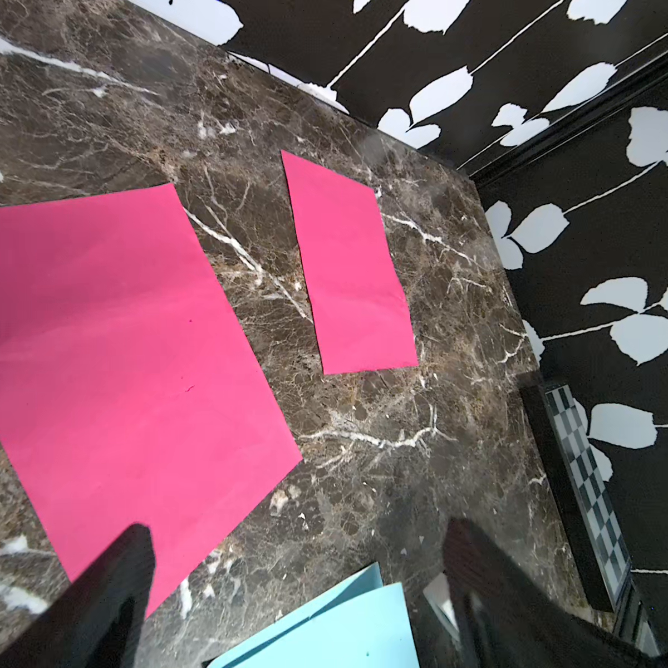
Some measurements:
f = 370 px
Q1. For alignment with the paper near [83, 309], would you move the gripper left or right?
A1. Left

Q2. If the hand keeps moving straight where it points, how far until the fingertips are level with the paper near [83, 309]?
A2. 127 millimetres

